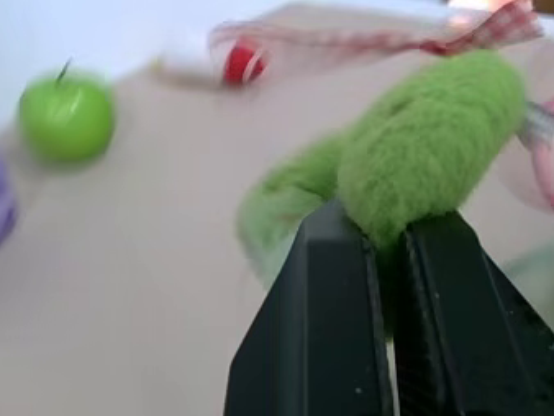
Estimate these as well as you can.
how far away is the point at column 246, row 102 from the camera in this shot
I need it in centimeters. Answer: 61.0 centimetres.
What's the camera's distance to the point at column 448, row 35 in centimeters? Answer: 73.1 centimetres.
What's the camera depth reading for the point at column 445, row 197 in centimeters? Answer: 8.0 centimetres.
